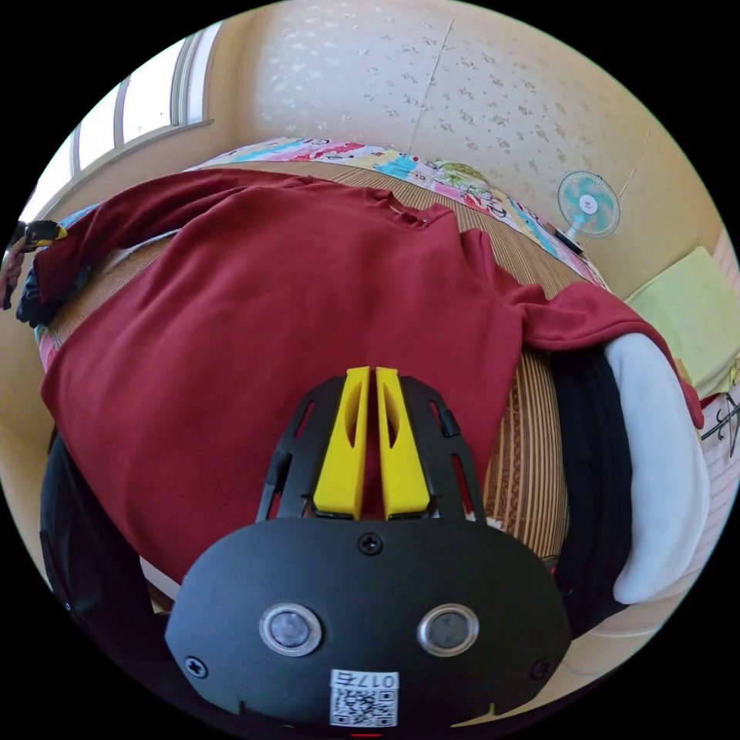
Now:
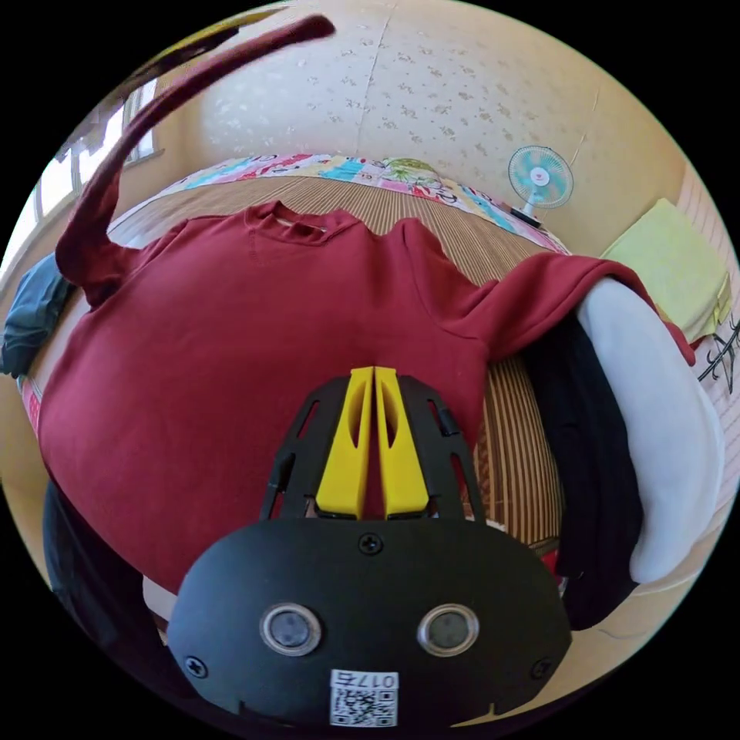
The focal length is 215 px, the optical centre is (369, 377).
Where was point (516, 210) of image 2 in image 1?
[561, 232]
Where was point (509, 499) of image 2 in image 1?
[527, 512]
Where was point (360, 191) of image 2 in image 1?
[416, 192]
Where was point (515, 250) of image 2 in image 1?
[556, 276]
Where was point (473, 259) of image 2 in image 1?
[520, 281]
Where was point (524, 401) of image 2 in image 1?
[550, 427]
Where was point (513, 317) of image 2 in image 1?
moved
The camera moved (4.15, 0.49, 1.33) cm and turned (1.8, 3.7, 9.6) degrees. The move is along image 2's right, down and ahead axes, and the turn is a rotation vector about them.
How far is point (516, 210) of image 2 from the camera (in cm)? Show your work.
Match in image 1: (561, 232)
Lens distortion: too large to triangulate
Depth by eye ~ 90.5 cm
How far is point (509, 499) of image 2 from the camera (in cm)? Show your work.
Match in image 1: (527, 512)
Lens distortion: too large to triangulate
Depth by eye ~ 14.0 cm
